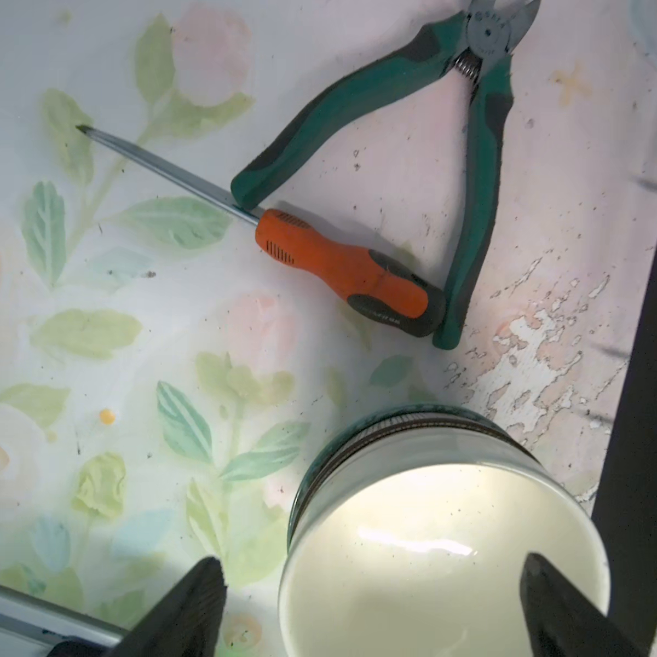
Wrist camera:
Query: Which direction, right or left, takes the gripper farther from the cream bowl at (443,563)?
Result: left
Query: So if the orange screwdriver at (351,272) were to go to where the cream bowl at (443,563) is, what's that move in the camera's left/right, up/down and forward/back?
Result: 0.043 m to the right, then 0.126 m down, then 0.010 m back
